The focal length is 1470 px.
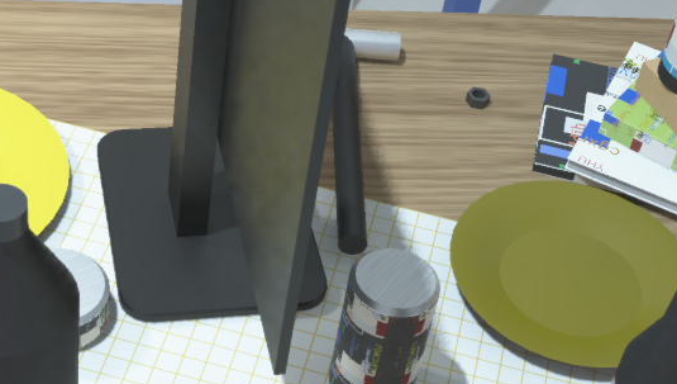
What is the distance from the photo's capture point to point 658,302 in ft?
4.048

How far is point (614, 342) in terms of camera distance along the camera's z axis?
1.194 meters

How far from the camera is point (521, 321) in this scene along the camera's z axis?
119.8 centimetres

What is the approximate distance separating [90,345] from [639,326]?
444mm

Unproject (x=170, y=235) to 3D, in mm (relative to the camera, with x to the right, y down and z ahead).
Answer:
(-139, 35, 1211)

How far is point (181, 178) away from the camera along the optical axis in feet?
3.826

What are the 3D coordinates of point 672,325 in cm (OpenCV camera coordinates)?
(21.6, 8.6, 96.8)

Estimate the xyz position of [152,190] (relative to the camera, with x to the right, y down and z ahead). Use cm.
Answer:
(-15.8, -0.1, 124.6)

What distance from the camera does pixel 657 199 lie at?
1.316 m

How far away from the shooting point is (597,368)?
1184 mm

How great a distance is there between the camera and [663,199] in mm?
1313

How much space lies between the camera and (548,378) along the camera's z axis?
46.05 inches

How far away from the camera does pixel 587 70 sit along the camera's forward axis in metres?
1.447
